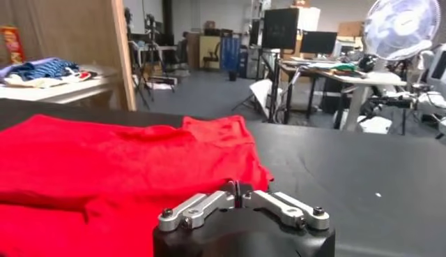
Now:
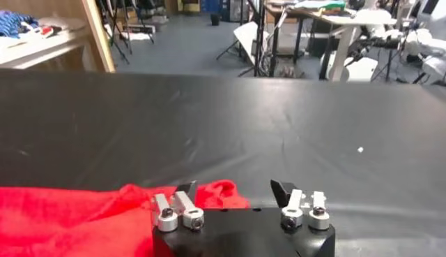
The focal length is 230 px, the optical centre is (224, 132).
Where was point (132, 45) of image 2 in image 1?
[154, 94]
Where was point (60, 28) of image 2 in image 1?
[96, 74]
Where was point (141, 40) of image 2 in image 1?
[163, 90]
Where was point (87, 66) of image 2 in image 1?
[113, 108]
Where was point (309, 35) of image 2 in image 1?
[321, 93]
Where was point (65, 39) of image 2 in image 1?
[98, 83]
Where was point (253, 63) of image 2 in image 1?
[267, 115]
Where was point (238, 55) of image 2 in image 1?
[253, 108]
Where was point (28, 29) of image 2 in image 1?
[70, 73]
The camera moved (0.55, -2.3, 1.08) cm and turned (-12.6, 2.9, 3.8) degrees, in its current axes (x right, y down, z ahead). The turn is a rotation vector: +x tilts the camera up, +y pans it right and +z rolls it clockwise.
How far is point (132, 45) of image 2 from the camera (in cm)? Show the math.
Match in image 1: (154, 94)
Lens distortion: small
With the camera's turn undone = (154, 94) rotated by (12.6, -2.9, -3.8) degrees = (132, 44)
Disparity in y = 44 - 45 = -1 px, too small to triangulate
Depth ≈ 390.6 cm
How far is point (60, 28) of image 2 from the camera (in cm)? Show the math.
Match in image 1: (96, 74)
Lens distortion: small
With the camera's turn undone = (96, 74) rotated by (12.6, -2.9, -3.8) degrees = (63, 24)
Disparity in y = 24 - 28 = -4 px, too small to triangulate
Depth ≈ 94.2 cm
